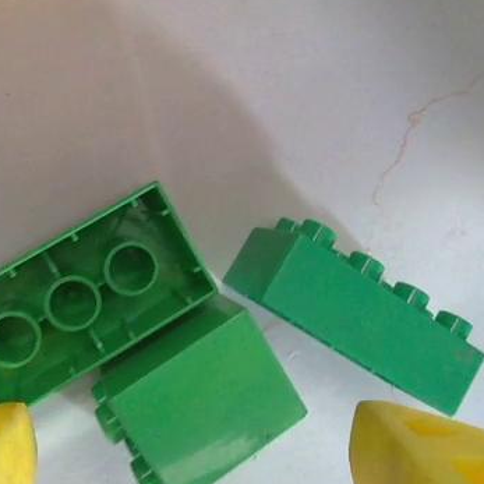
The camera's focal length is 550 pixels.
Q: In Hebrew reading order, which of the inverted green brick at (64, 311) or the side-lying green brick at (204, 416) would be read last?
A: the inverted green brick
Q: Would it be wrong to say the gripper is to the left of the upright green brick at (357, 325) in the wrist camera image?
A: no
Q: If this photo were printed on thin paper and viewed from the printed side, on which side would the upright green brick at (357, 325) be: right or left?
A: right
